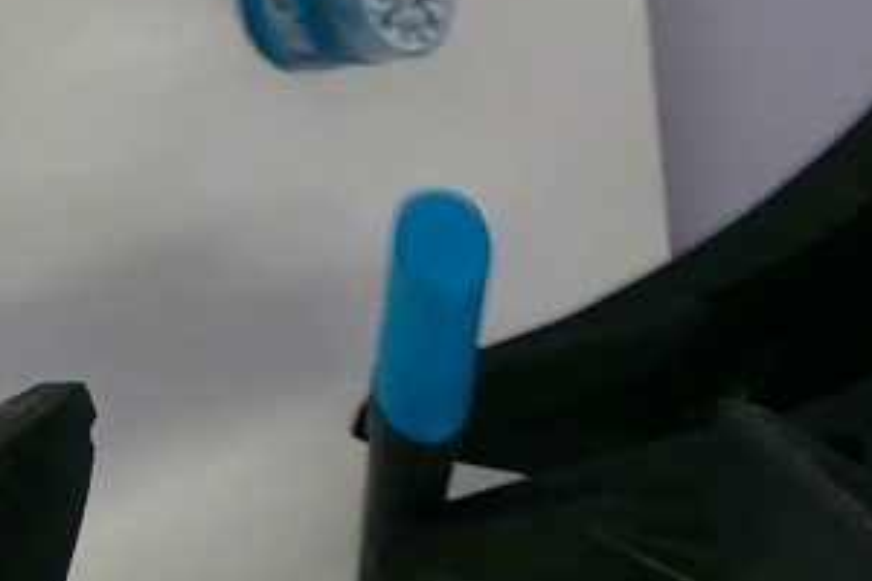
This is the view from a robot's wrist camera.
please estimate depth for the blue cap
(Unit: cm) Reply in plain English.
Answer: Along the camera's viewing axis, the blue cap is 17.8 cm out.
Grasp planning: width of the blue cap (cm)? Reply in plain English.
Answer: The estimated width of the blue cap is 1.4 cm.
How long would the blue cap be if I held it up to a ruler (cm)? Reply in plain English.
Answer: The span of the blue cap along its longest direction is 4.0 cm.
